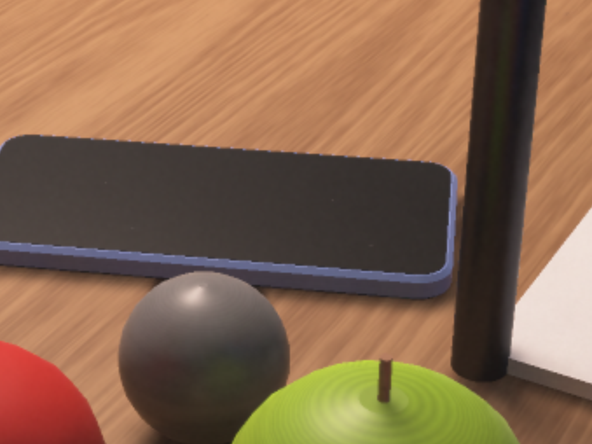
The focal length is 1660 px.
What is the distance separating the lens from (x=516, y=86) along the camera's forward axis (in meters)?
0.398

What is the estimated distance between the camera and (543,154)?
0.554 meters

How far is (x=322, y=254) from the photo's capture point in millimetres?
481

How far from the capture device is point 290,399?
33.7 centimetres

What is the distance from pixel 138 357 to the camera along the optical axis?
396mm

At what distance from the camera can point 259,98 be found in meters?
0.587

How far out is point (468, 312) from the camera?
432mm

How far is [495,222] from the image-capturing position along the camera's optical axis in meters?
0.417

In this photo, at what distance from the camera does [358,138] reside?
562mm

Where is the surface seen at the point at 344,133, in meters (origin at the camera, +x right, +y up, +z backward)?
(0.017, 0.030, -0.565)
